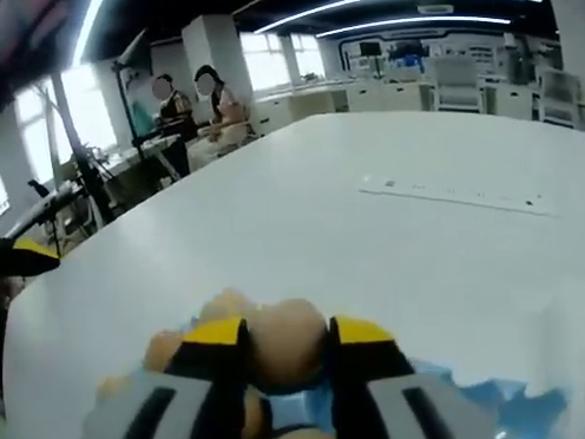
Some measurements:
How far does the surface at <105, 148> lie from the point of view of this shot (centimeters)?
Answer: 322.3
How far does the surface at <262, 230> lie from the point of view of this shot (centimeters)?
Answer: 29.4
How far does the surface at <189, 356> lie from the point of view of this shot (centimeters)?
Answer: 6.8
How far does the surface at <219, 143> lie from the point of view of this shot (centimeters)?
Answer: 199.5
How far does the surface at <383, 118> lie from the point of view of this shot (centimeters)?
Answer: 68.1
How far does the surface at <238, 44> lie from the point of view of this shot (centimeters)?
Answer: 354.1
